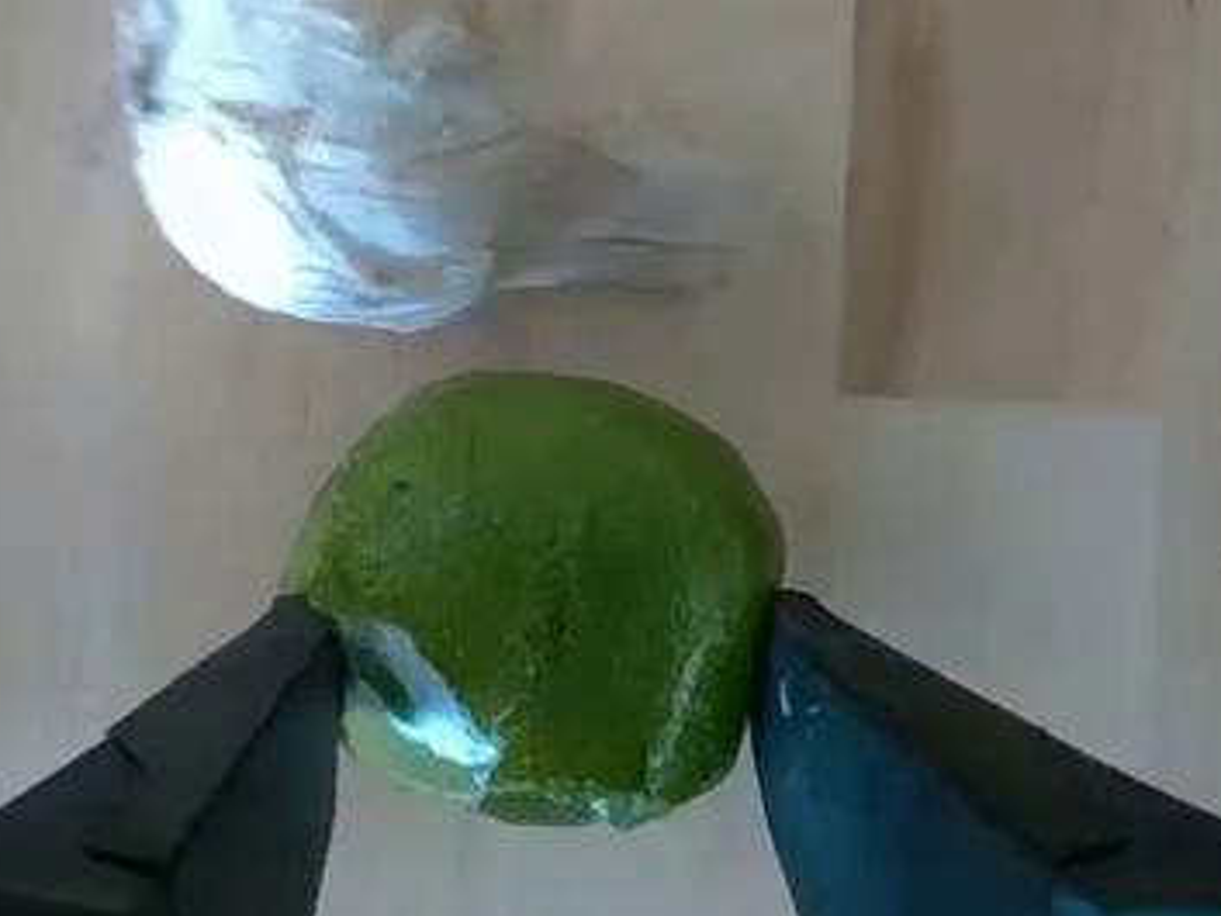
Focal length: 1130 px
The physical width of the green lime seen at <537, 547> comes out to 4.3 centimeters.
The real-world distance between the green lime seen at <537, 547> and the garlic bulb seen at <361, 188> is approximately 3.5 centimeters.
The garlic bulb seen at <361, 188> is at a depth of 9.8 centimeters.
